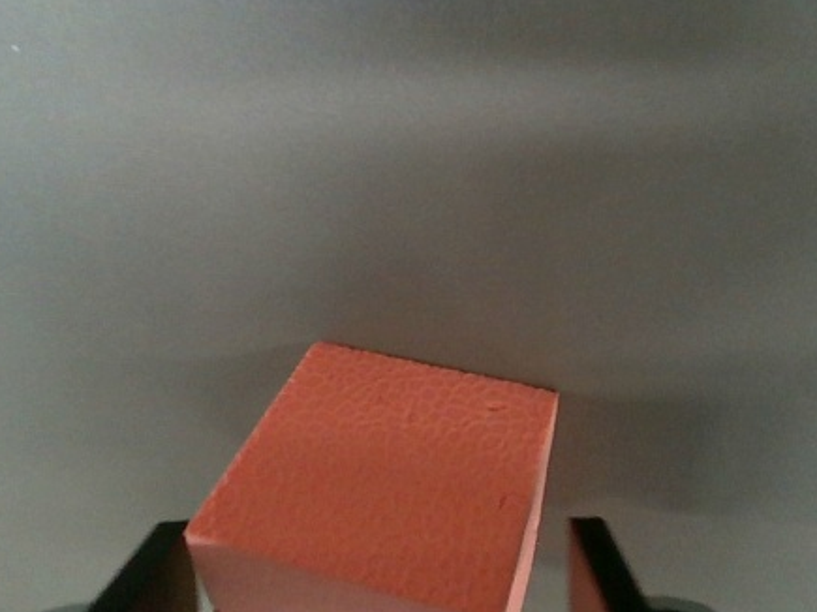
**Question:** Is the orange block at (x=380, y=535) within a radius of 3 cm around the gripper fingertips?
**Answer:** no

